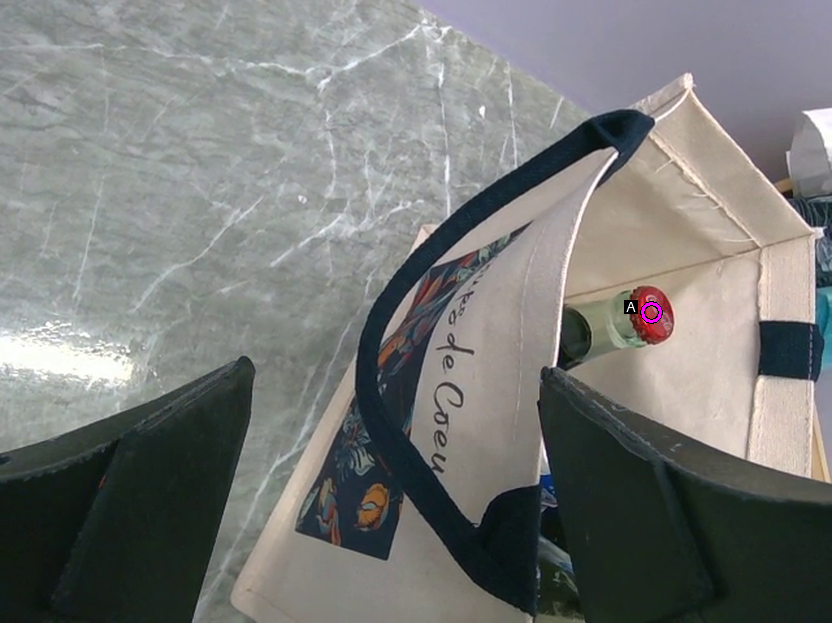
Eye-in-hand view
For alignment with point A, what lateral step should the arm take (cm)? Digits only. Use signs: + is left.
-11.4
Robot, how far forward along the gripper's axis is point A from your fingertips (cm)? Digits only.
6.9
